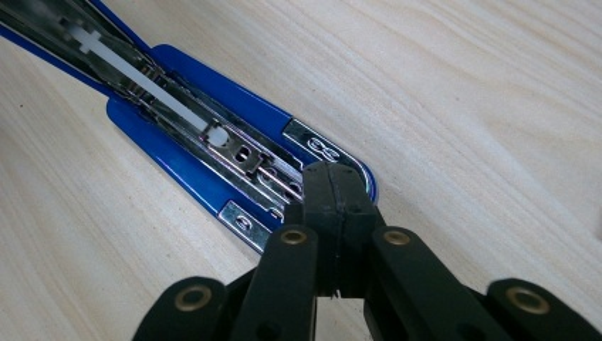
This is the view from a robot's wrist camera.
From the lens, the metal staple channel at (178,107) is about 129 mm away.
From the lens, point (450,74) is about 147 mm away.
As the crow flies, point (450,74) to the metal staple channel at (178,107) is 126 mm.
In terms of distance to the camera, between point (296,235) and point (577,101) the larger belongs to point (577,101).
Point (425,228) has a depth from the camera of 132 mm.
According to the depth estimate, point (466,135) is 139 mm from the camera.
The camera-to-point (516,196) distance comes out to 131 mm.
